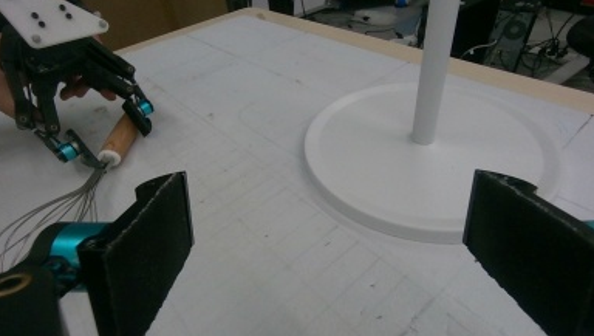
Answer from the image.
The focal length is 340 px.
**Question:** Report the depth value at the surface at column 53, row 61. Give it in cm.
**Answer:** 29.9 cm

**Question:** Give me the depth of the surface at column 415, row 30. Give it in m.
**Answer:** 2.301 m

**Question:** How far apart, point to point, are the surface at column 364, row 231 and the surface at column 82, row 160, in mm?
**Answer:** 265 mm

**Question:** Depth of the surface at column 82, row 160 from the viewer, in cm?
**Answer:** 31.1 cm

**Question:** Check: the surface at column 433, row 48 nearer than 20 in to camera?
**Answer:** Yes

